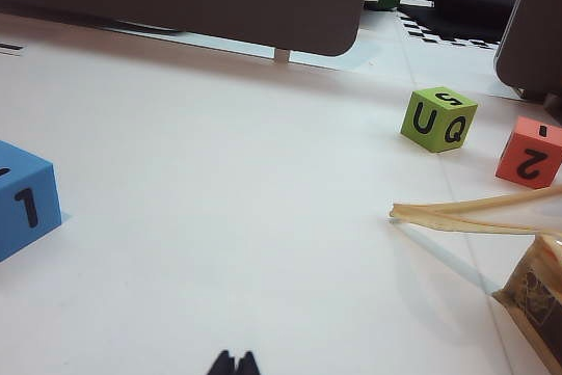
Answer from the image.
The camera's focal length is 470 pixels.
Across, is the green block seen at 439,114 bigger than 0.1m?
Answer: No
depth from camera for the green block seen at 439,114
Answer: The depth is 0.496m.
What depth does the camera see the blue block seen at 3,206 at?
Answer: Somewhere near 0.286m.
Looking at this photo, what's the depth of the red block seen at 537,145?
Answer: It's roughly 0.460m from the lens.
